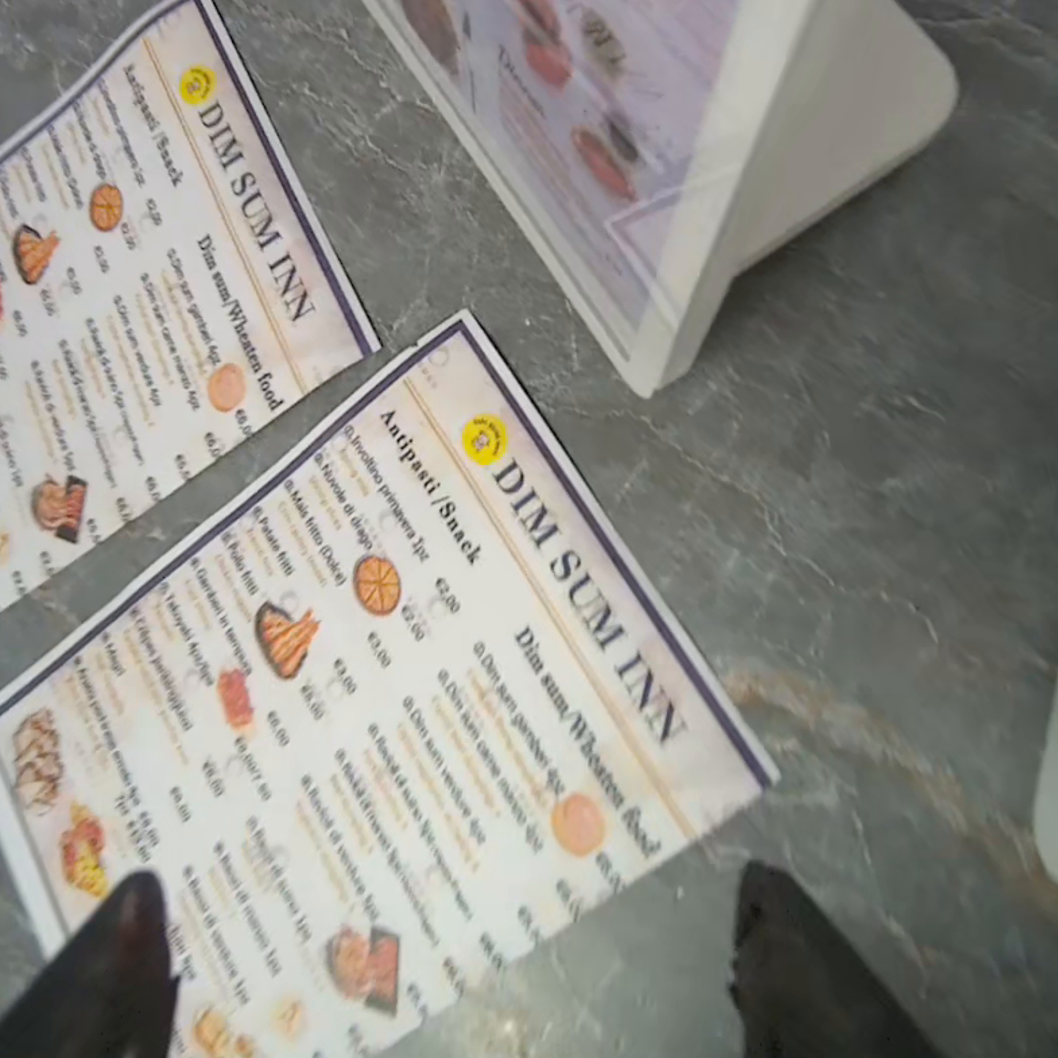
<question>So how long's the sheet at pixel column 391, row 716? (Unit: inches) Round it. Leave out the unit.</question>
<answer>8</answer>
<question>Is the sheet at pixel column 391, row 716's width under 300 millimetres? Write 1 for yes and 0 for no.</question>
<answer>1</answer>
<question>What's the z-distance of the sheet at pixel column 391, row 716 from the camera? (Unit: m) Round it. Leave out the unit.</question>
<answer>0.25</answer>
